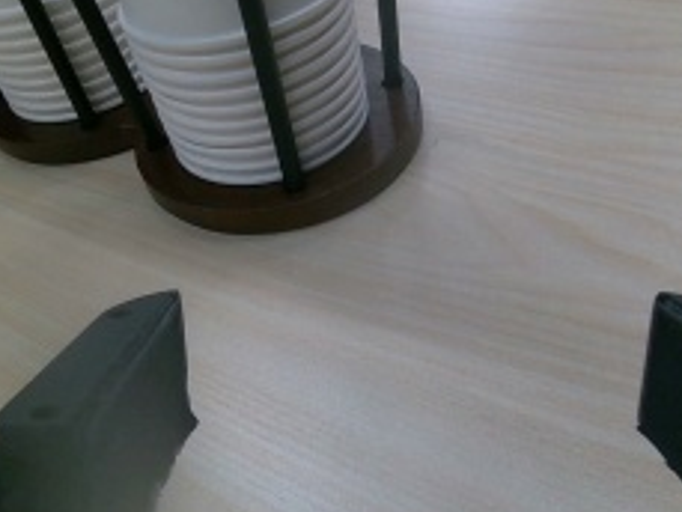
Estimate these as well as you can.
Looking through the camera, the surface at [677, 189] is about 20.0 centimeters away.
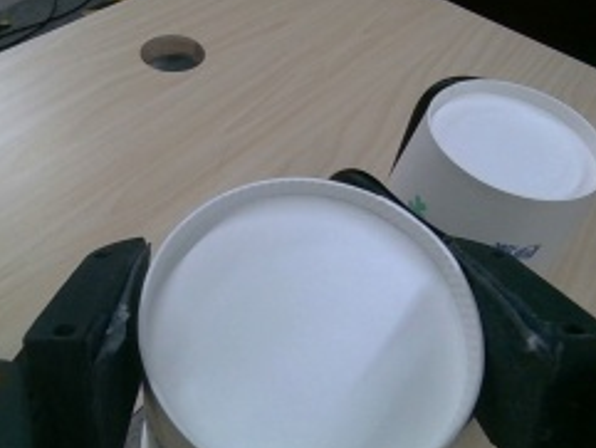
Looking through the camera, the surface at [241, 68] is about 40.7 centimeters away.
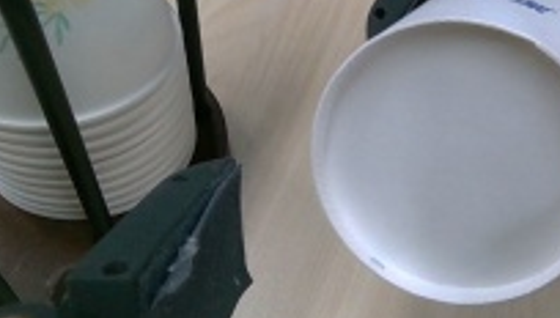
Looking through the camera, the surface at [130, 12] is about 17.2 centimeters away.
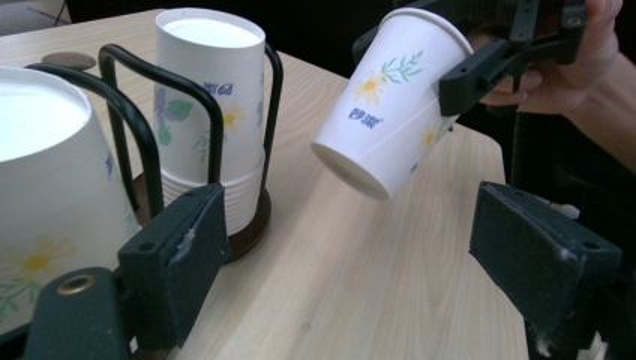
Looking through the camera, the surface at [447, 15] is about 20.3 centimeters away.
